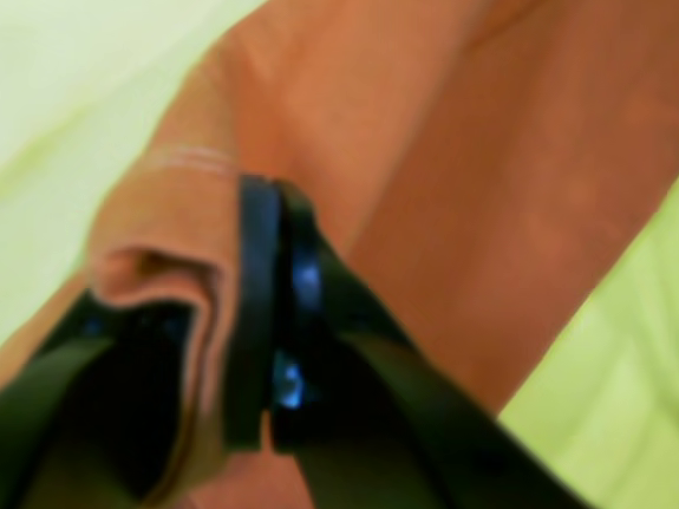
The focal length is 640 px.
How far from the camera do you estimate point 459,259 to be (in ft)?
0.78

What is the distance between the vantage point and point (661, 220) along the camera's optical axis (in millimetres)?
280

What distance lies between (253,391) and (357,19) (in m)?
0.17

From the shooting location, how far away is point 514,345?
0.24 meters

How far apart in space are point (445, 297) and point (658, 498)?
11.9 cm

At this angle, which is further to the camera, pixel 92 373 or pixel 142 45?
pixel 142 45

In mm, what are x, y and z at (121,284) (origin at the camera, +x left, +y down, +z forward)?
(34, 5, 97)

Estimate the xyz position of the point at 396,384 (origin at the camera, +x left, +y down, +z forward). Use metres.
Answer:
(-0.006, 0.015, 0.078)

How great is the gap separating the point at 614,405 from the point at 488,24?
0.494 ft

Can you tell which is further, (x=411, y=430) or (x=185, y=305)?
(x=185, y=305)

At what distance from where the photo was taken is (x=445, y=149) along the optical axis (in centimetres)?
23.9

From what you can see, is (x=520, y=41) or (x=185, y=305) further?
(x=520, y=41)

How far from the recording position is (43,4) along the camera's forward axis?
18.4cm

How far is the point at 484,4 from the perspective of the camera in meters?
0.26

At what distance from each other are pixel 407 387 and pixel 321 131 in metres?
0.15

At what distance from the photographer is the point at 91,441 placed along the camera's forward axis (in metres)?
0.07

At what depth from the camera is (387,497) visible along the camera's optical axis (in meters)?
0.07

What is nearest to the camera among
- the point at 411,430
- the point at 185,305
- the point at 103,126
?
the point at 411,430

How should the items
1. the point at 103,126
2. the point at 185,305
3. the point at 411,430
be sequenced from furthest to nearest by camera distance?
1. the point at 103,126
2. the point at 185,305
3. the point at 411,430

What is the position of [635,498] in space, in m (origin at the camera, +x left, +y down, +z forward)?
(-0.109, 0.092, 0.260)

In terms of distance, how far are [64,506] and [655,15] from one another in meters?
0.31

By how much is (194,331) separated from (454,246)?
5.98 inches

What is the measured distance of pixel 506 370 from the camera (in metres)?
0.24
